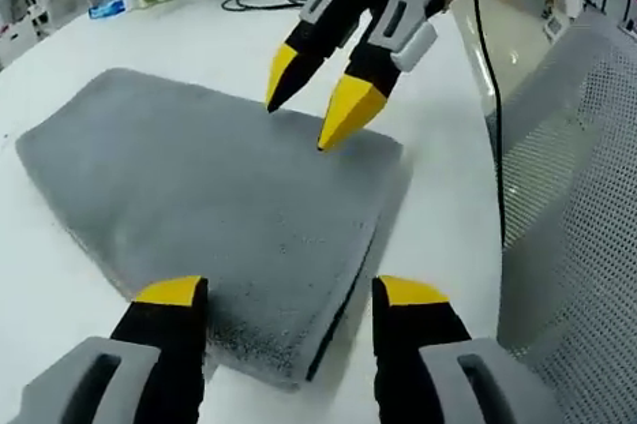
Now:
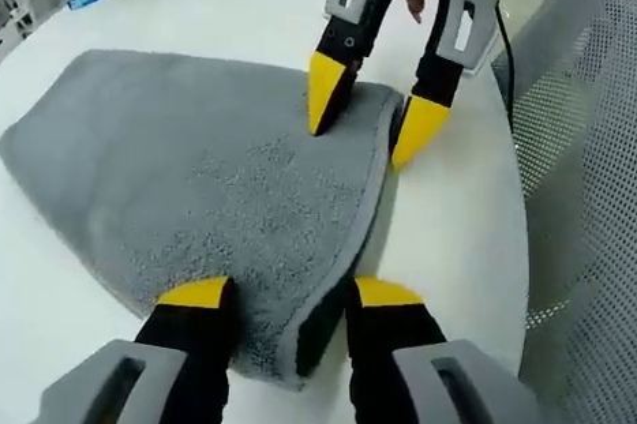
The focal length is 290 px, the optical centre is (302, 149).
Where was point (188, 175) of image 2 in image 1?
[208, 199]
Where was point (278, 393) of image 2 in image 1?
[275, 394]
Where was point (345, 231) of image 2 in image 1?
[344, 259]
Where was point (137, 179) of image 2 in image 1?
[158, 197]
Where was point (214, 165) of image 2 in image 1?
[232, 193]
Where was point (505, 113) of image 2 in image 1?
[495, 163]
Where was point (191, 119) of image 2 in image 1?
[212, 148]
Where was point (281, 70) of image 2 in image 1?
[296, 112]
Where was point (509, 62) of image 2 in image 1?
[504, 114]
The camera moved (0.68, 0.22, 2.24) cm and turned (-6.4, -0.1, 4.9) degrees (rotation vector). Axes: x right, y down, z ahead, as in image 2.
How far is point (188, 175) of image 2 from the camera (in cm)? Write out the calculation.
Match in image 1: (208, 199)
Lens distortion: too large to triangulate
Estimated depth ≈ 15.3 cm
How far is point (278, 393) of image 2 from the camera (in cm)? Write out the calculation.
Match in image 1: (275, 394)
Lens distortion: too large to triangulate
Estimated depth ≈ 9.3 cm
